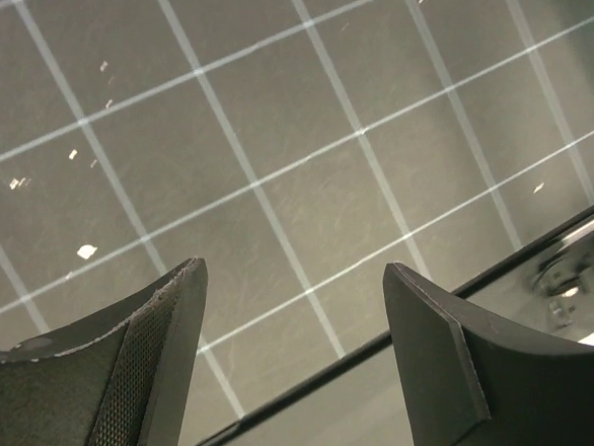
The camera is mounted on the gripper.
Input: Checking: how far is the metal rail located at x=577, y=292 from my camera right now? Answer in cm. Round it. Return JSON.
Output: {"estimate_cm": 40}
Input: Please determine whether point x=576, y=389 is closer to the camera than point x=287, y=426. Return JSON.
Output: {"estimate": true}
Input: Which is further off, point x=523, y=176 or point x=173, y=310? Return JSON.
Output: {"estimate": "point x=523, y=176"}
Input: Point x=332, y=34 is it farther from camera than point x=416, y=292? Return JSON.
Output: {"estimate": true}
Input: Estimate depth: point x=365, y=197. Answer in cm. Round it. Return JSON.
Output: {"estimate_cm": 37}
